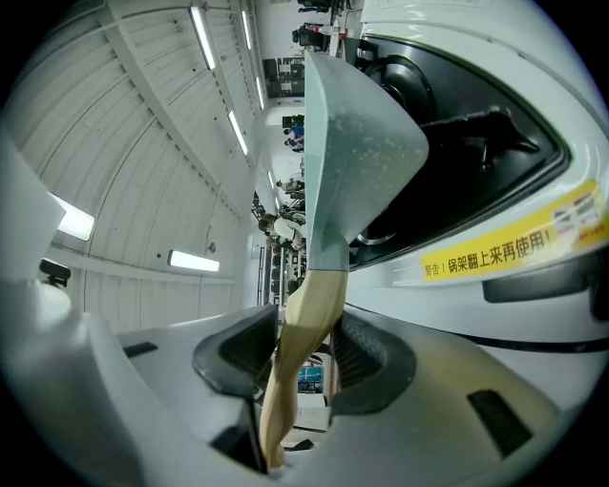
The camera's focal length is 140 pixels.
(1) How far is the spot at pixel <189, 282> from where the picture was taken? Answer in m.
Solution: The spot at pixel <189, 282> sits 1.91 m from the camera.
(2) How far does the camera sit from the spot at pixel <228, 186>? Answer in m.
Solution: The range from the camera to the spot at pixel <228, 186> is 3.38 m.
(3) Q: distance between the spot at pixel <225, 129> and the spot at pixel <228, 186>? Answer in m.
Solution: The distance separating the spot at pixel <225, 129> and the spot at pixel <228, 186> is roughly 1.49 m.
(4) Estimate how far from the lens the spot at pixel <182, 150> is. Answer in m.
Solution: Relative to the camera, the spot at pixel <182, 150> sits at a depth of 1.65 m.
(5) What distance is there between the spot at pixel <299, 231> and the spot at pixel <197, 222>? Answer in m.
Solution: The spot at pixel <197, 222> lies at a distance from the spot at pixel <299, 231> of about 2.07 m.
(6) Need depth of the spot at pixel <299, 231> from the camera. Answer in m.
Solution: The photo places the spot at pixel <299, 231> at a depth of 1.81 m.
